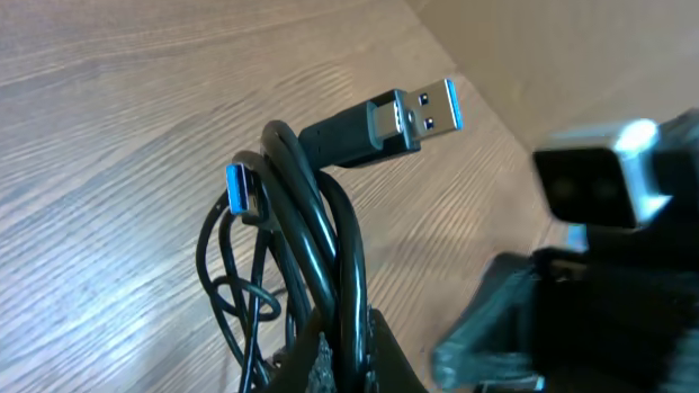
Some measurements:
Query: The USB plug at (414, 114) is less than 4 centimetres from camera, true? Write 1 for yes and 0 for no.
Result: 0
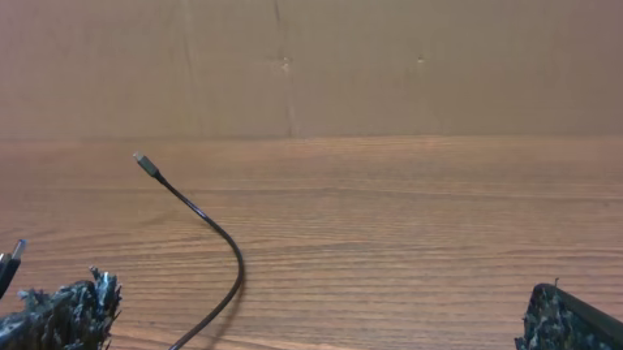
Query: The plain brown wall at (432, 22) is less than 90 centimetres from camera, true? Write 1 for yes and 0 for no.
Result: 1
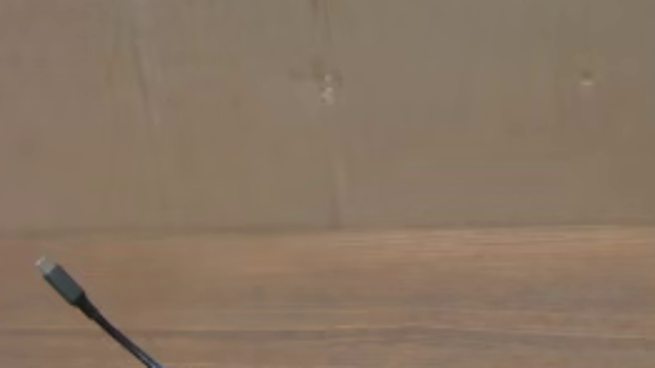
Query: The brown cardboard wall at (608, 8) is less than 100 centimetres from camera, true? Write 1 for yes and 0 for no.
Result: 1
